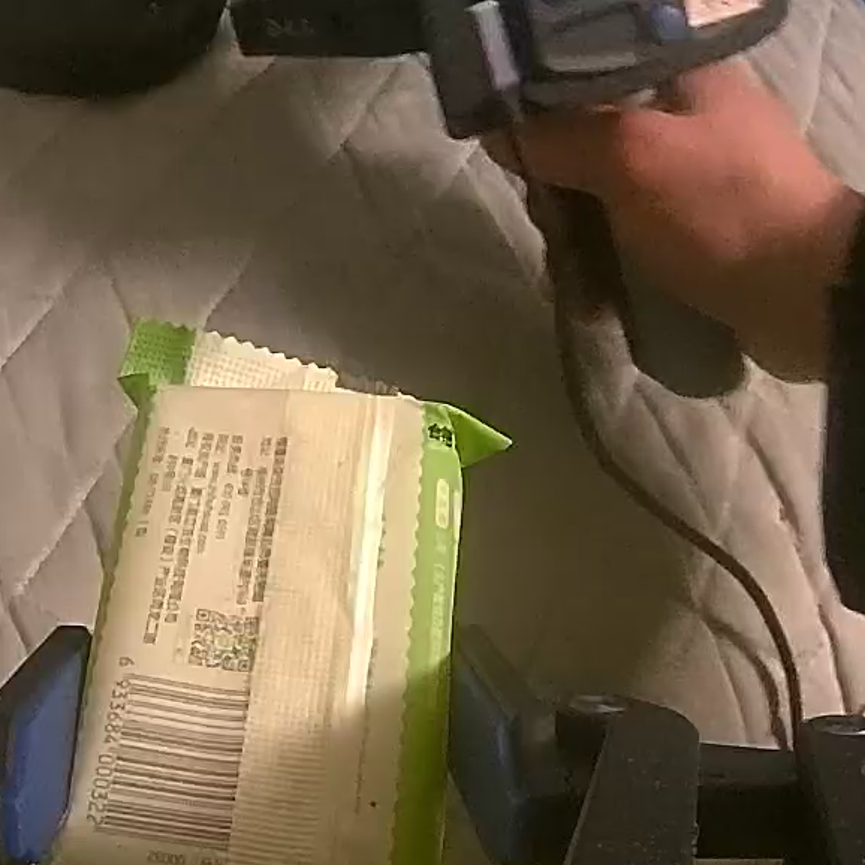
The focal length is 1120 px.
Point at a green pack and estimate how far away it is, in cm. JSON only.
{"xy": [279, 642], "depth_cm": 13.4}
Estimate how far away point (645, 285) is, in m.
0.307
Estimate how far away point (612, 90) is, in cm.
27.5
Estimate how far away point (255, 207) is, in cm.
38.1
